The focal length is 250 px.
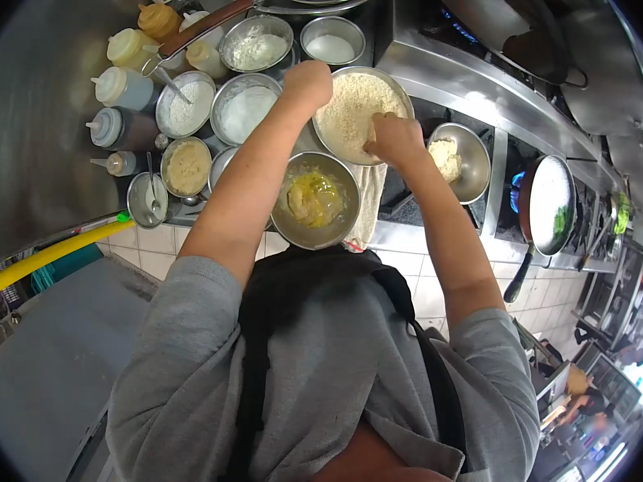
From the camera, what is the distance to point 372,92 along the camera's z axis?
43.3cm

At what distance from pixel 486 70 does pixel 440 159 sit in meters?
0.233

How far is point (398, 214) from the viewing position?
0.533 m

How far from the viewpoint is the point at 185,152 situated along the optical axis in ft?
1.407

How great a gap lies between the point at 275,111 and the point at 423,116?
363 mm

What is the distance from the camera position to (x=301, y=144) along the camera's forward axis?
46.4cm

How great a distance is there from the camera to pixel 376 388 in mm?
180

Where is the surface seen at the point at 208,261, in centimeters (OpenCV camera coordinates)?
(-10.6, 2.0, 21.6)

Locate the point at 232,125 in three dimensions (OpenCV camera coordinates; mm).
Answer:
(-171, -222, 419)

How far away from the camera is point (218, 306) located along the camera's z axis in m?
0.197

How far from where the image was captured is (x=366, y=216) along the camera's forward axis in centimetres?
52.9

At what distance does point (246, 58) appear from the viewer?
37.8 cm

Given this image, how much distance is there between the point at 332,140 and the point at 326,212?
144mm

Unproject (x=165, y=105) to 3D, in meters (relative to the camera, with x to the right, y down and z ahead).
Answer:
(-0.316, -0.276, 0.374)

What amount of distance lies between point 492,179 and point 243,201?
612mm

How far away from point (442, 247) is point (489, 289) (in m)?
0.094

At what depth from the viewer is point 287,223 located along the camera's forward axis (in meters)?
0.467

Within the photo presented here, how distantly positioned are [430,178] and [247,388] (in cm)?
34.2
